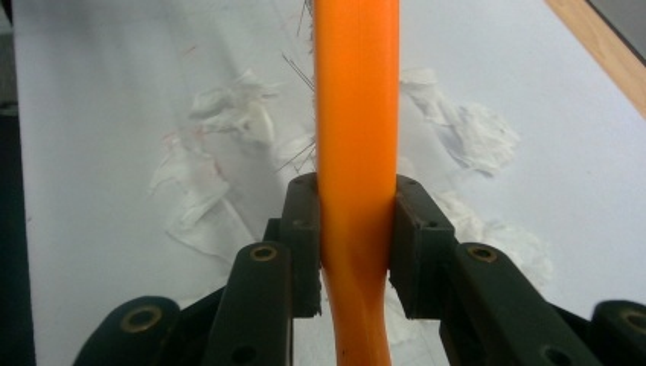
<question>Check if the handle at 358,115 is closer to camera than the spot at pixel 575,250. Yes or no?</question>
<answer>yes</answer>
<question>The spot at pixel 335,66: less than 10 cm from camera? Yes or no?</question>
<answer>yes</answer>
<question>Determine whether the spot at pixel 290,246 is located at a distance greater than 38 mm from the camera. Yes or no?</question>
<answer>yes</answer>
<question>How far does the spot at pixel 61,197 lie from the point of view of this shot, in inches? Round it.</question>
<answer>8 in</answer>
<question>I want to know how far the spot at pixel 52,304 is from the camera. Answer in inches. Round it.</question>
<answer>7 in</answer>
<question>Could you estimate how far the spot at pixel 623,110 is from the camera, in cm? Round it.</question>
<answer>31 cm</answer>
